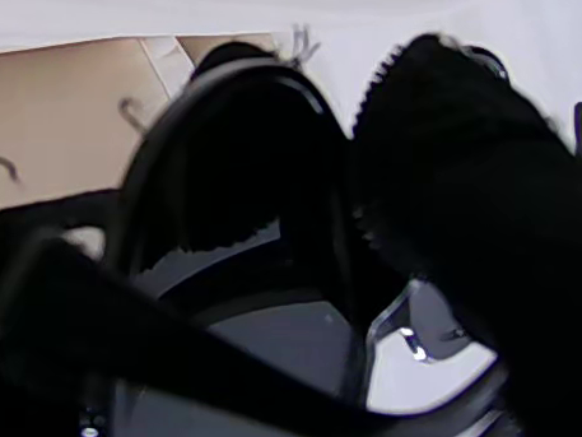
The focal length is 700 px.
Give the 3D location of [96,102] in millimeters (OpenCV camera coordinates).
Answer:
(-131, -78, 450)

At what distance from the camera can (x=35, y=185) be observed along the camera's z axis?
16.45 inches

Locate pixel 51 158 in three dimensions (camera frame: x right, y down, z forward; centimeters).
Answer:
(-15.3, -3.8, 42.7)

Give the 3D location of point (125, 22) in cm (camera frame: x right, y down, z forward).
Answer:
(-11.5, -13.7, 46.6)

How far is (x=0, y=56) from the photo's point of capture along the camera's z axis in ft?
1.352

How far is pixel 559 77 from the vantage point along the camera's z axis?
0.820m

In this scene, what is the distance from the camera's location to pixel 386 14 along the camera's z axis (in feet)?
2.157

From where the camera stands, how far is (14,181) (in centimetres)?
41.0

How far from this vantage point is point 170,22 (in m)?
0.492

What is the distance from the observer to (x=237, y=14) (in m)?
0.539

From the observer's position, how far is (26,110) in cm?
41.8

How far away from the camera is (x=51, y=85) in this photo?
16.96 inches
